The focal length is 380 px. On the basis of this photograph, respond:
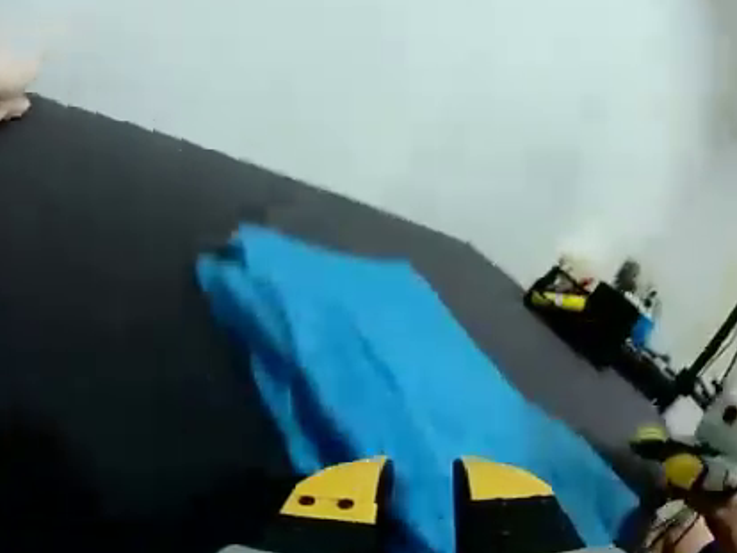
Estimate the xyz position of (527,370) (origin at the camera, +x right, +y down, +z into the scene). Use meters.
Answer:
(0.183, 0.109, 0.399)

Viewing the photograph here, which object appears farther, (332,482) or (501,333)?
(501,333)

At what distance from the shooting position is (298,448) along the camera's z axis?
162 millimetres

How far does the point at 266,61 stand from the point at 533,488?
586 mm

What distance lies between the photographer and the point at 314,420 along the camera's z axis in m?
0.179

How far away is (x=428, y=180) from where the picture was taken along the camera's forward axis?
0.785 metres

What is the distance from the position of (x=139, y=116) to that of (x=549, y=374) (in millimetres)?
668

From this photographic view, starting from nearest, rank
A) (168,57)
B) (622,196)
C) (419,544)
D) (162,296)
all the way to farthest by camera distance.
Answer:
(419,544)
(162,296)
(168,57)
(622,196)

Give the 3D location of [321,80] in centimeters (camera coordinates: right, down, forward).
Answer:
(-8.3, -31.3, 54.4)

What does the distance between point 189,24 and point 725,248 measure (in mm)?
2735

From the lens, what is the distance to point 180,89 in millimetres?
445

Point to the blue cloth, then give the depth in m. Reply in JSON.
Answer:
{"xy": [376, 363], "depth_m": 0.244}

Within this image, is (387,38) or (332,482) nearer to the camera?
(332,482)

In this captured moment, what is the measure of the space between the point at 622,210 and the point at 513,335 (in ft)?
4.576

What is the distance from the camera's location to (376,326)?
28.2cm

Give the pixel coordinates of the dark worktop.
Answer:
(36, 310)

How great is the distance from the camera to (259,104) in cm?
52.2

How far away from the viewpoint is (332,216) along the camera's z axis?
545 millimetres

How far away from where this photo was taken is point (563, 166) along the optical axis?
1.003 metres
